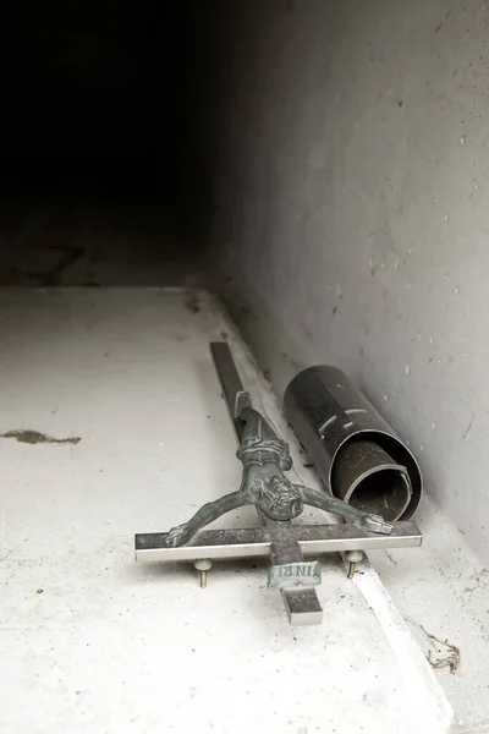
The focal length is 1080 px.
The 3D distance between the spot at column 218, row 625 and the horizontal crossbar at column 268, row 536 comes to 68 mm.
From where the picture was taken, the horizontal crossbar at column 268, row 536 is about 720 mm away.
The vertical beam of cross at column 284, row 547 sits 709 mm from the camera.
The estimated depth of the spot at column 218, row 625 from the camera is 695 mm.
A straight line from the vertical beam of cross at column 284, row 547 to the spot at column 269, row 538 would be 13 mm long.
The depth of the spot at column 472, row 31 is 816 mm.
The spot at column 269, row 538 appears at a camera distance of 718 mm.
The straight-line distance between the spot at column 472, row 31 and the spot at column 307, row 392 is 330 mm.
